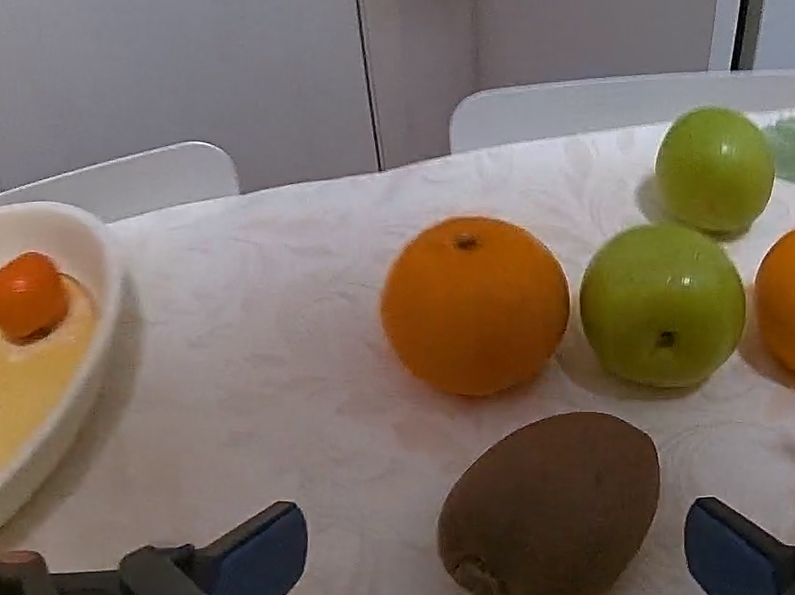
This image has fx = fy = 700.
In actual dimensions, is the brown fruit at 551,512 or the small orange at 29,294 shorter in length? The small orange
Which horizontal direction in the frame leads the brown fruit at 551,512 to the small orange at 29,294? Left
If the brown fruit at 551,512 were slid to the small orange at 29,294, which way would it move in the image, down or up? Up
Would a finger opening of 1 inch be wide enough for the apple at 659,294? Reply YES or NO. NO
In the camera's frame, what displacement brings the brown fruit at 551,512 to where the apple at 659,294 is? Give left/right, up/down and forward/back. Right by 1.4 inches, then up by 2.2 inches, then forward by 1.6 inches
